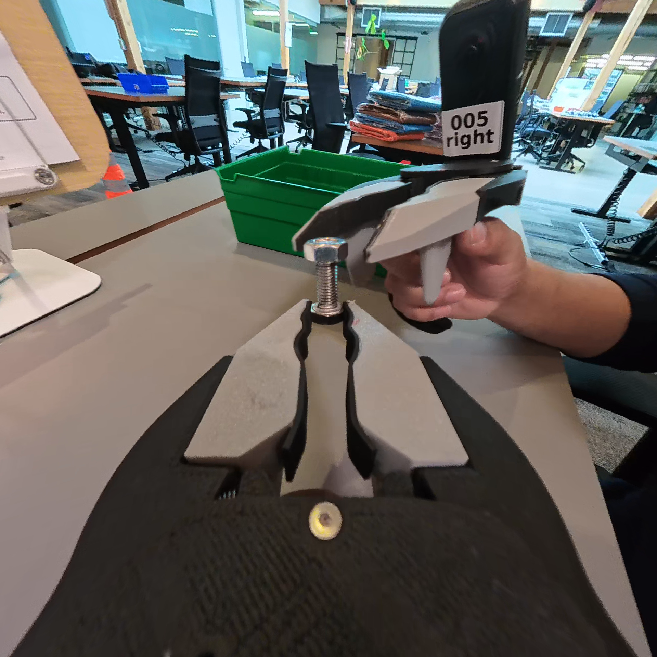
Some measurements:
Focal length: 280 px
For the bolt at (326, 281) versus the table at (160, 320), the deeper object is the table.
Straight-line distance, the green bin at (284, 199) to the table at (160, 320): 8.1 in.
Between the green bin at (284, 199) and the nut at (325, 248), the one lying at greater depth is the green bin.
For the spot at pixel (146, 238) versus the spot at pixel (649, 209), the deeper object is the spot at pixel (649, 209).
